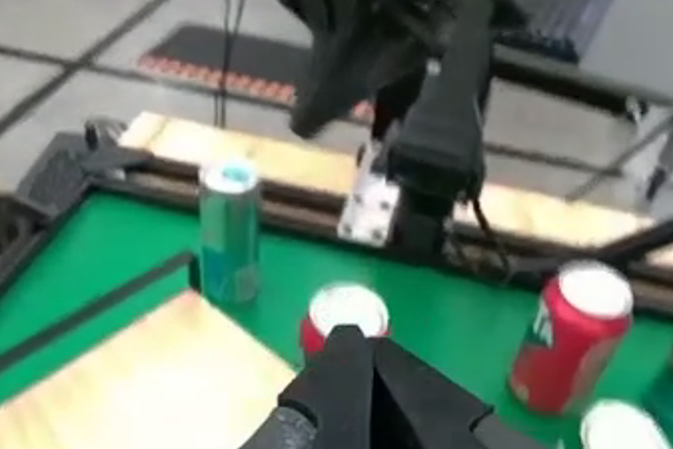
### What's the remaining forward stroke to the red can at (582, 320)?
Only counting the approach direction, the red can at (582, 320) is forward of the fingertip plane by 0.336 m.

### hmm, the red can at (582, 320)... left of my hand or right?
Horizontally, the red can at (582, 320) is offset from the gripper to the right.

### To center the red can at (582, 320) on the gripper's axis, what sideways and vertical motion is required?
The alignment correction needed for the red can at (582, 320) in the end effector's frame is 0.200 m right and 0.154 m down.

